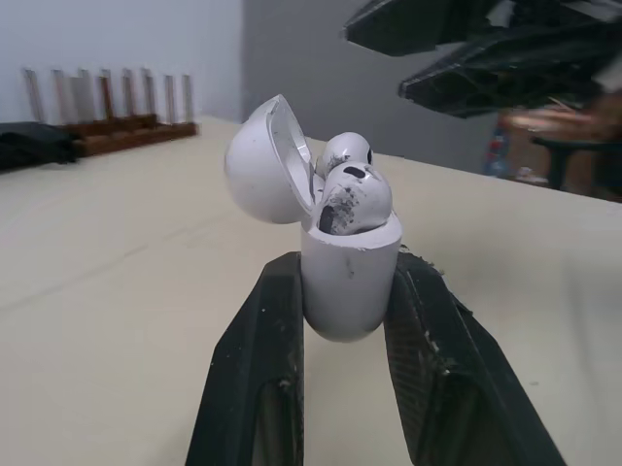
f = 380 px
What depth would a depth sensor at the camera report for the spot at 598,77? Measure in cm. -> The spot at 598,77 appears at a camera distance of 13.3 centimetres.
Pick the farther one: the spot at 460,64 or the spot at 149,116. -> Measured from the camera, the farther of the spot at 460,64 and the spot at 149,116 is the spot at 149,116.
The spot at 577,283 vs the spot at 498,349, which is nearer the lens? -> Of the spot at 498,349 and the spot at 577,283, the one nearer the lens is the spot at 498,349.
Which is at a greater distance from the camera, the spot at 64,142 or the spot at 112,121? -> From the camera's viewpoint, the farther of the spot at 64,142 and the spot at 112,121 is the spot at 112,121.
